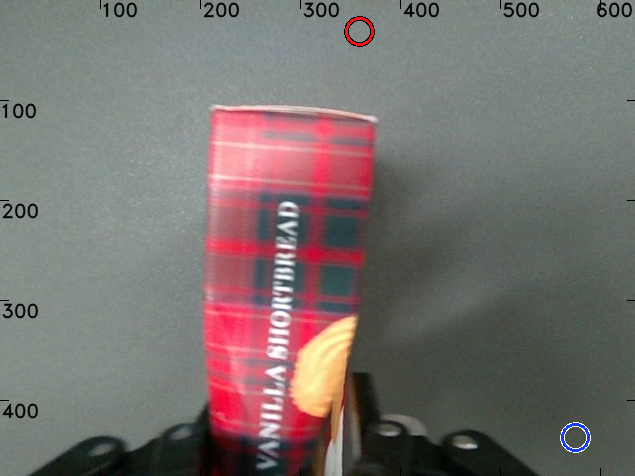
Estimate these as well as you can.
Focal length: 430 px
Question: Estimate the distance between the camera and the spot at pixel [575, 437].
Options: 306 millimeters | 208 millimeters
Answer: 208 millimeters

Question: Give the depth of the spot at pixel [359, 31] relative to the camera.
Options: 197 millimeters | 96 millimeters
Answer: 197 millimeters

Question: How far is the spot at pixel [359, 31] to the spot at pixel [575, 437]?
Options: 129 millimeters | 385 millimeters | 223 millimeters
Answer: 223 millimeters

